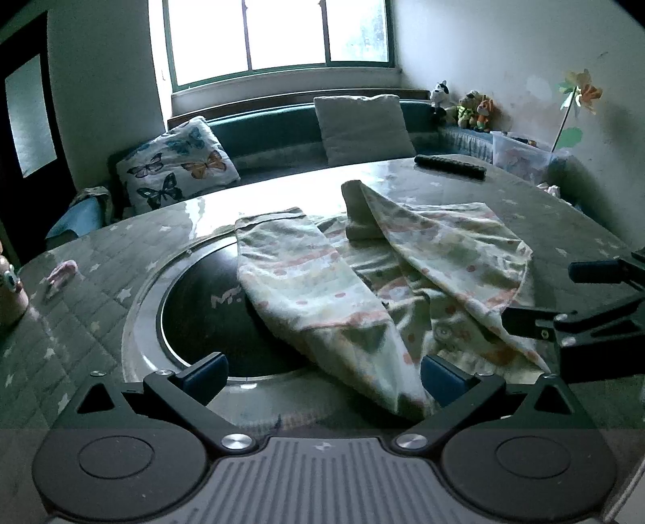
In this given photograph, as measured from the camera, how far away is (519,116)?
1.378 metres

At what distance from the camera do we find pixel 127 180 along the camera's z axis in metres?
1.316

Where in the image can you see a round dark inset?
(210, 306)

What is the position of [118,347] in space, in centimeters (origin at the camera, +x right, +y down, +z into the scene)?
(-21.2, 6.6, 25.0)

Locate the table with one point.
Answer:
[81, 290]

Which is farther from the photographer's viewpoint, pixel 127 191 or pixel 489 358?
pixel 127 191

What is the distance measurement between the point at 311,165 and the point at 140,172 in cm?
103.6

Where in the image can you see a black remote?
(450, 165)

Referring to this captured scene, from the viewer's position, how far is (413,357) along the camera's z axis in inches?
8.38

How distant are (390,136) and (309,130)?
20.80 inches

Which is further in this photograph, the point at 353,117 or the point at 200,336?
the point at 353,117

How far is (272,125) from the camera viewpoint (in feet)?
5.442

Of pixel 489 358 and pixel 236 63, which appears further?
pixel 236 63

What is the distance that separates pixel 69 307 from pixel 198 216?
10.56 inches

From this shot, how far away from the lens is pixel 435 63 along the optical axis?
1851 mm

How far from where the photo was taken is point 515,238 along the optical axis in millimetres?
331

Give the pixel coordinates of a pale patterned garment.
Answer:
(363, 278)

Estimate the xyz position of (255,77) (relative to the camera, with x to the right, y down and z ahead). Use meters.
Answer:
(-0.581, -1.699, 2.018)

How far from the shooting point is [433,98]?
1867 millimetres

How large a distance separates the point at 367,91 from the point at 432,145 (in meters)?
0.808

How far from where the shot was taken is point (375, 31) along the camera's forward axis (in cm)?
211.6
